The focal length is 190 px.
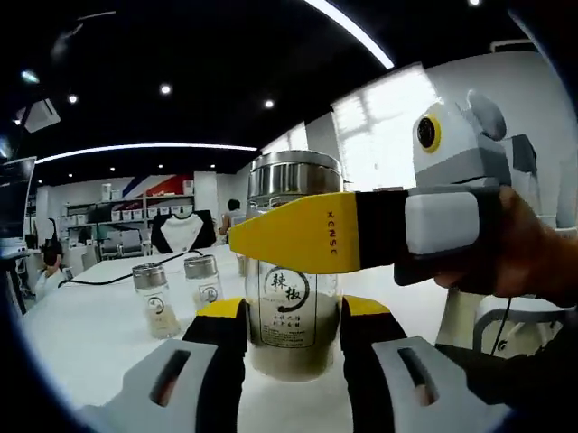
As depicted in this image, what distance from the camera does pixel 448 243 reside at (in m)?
0.047

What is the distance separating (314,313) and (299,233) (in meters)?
0.046

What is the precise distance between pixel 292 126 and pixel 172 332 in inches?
152.47

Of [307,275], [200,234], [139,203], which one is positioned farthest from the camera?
[139,203]

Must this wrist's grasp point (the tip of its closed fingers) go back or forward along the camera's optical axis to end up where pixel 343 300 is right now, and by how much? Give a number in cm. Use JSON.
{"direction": "back", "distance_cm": 2.5}

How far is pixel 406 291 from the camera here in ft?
0.731

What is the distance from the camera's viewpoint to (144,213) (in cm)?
359.9

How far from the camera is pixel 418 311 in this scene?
6.46 inches

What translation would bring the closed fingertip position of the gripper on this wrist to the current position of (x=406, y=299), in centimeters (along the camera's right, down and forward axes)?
(15.2, 6.1, 7.8)

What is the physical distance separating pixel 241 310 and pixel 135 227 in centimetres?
508.7

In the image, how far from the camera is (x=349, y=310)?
0.285 feet

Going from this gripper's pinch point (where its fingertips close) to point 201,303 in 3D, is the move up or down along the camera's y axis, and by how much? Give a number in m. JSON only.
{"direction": "down", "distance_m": 0.058}

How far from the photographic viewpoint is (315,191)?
8.3 centimetres

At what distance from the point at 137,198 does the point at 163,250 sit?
414.2 cm

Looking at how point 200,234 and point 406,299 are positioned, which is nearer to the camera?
point 406,299

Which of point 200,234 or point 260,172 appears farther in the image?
point 200,234

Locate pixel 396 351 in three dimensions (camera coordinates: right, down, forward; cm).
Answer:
(3.8, 5.1, 5.0)

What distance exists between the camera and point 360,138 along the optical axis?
2.418 m

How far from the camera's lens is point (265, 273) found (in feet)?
0.274

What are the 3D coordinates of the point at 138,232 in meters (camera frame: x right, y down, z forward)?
(-3.467, 0.377, 3.155)

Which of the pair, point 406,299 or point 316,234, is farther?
point 406,299

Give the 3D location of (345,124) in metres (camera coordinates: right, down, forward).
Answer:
(0.773, -1.390, 2.579)

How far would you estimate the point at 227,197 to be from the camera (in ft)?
17.468

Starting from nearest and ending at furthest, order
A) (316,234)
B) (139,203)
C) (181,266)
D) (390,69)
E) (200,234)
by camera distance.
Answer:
(316,234), (181,266), (200,234), (390,69), (139,203)

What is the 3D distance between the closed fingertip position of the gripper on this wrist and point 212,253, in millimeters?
823

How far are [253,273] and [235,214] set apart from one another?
281.9cm

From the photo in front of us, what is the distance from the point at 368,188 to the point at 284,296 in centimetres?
259.7
